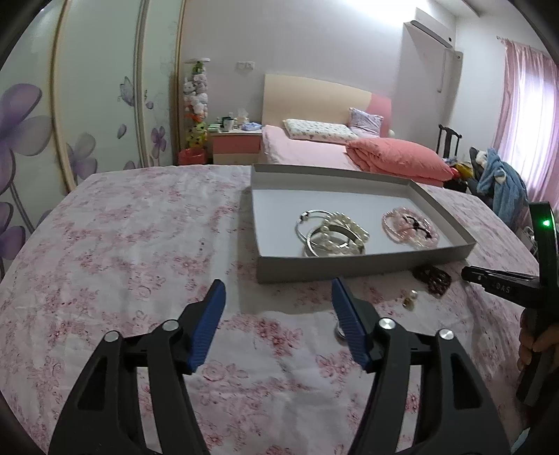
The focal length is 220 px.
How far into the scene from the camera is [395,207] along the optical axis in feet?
1.11

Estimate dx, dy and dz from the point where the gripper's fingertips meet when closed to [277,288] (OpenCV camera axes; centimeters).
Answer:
(-0.1, 2.0, 6.0)

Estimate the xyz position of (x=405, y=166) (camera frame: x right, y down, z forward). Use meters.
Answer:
(0.784, -0.376, 1.134)

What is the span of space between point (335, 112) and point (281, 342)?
7.716ft

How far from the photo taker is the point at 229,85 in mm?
1770

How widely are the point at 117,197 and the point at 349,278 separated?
36.2 centimetres

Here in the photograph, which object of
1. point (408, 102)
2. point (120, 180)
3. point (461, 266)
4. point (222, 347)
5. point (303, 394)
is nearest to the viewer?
point (303, 394)

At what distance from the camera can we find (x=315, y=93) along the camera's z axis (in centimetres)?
188.0

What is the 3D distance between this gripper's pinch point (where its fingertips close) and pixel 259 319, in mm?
53

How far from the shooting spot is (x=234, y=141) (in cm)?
181.5

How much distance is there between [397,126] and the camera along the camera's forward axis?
7.255 feet

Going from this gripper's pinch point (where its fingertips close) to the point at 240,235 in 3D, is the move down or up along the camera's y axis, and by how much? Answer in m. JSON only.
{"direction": "up", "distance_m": 0.026}

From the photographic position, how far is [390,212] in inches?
12.12

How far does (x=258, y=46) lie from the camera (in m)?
1.56

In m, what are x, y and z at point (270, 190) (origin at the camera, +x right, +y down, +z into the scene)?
(-0.012, -0.058, 0.333)

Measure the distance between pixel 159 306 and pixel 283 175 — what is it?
267 millimetres

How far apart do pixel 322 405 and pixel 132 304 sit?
173 millimetres

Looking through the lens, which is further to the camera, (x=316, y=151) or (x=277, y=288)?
(x=316, y=151)

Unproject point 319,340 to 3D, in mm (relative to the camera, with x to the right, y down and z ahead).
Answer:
(32, 88, 151)

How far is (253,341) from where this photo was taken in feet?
0.48

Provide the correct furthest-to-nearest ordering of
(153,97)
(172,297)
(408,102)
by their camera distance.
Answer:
(408,102) → (153,97) → (172,297)

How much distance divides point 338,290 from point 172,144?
220.6cm

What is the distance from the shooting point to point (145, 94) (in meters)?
1.07

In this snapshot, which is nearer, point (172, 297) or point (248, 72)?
point (172, 297)

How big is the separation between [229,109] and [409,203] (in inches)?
81.93

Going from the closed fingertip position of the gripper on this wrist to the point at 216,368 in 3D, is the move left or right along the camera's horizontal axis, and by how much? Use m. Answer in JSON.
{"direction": "left", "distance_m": 0.043}

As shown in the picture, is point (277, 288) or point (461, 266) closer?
point (277, 288)
